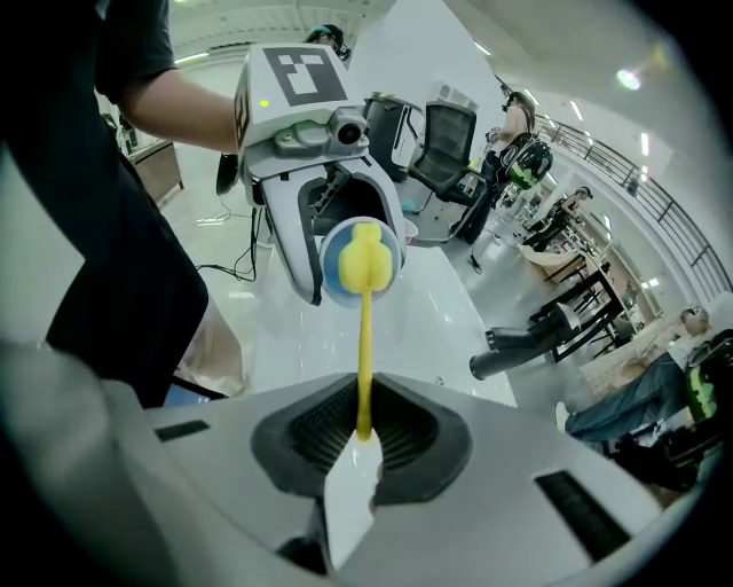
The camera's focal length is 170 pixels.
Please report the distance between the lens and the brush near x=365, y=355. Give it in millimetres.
~111 millimetres.
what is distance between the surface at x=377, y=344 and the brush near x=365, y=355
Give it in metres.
~0.171 metres.
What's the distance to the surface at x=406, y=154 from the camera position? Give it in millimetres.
~1999 millimetres.
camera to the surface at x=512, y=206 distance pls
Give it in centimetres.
~298.7 centimetres.
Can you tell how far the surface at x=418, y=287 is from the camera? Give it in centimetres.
~34.8 centimetres.
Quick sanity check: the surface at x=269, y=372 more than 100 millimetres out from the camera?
Yes.
